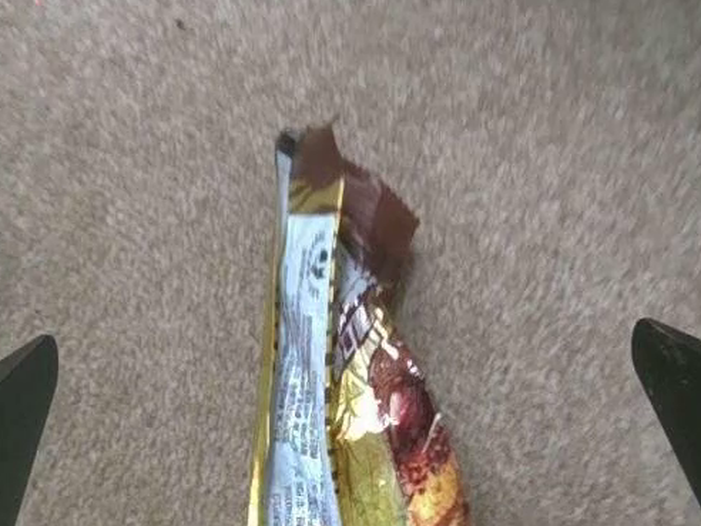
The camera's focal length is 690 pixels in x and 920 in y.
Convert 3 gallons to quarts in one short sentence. 3 gallons is 12 quarts.
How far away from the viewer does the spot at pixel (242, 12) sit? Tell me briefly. Estimated at 26.7 centimeters.
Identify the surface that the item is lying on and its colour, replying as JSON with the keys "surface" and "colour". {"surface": "carpet", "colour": "greyish brown"}
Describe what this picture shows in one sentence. A crumpled, shiny wrapper in brown, gold and silver lies on a greyish-brown carpet, with the dark tips of a gripper at the left and right edges.
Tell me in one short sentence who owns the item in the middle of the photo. I can't tell who owns it from the photo.
